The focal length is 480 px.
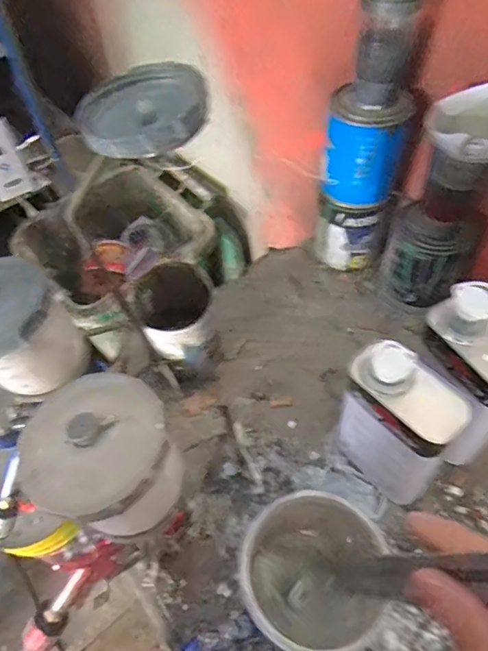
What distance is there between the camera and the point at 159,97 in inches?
15.20

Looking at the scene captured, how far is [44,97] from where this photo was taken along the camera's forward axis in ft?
4.177

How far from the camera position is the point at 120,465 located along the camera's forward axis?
31.3 centimetres

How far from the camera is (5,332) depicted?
39.8cm

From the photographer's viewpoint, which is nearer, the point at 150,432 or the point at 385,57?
the point at 150,432

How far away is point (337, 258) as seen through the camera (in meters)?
0.768

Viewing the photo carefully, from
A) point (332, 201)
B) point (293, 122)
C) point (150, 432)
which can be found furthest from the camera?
point (293, 122)

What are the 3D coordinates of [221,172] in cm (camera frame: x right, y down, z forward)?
(-5.2, -35.9, 113.0)

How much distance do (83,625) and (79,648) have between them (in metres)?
0.061

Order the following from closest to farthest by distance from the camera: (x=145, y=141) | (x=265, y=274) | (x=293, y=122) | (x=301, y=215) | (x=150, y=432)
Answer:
(x=150, y=432), (x=145, y=141), (x=265, y=274), (x=293, y=122), (x=301, y=215)

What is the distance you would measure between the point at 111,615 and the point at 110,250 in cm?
94.5

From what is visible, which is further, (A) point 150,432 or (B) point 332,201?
(B) point 332,201

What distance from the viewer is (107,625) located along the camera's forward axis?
124.5cm

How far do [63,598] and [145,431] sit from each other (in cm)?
29.3

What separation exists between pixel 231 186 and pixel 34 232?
1.655ft

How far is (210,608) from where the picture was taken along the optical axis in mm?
525

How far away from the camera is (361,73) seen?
584 mm

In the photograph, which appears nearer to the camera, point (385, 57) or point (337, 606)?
point (337, 606)

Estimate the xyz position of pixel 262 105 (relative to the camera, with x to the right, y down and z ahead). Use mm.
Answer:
(36, -425, 933)

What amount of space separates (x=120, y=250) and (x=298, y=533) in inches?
39.85

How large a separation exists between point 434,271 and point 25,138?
3.739 feet

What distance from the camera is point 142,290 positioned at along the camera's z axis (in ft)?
2.024

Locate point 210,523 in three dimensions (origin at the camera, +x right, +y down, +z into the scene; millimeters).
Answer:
(-40, 233, 568)
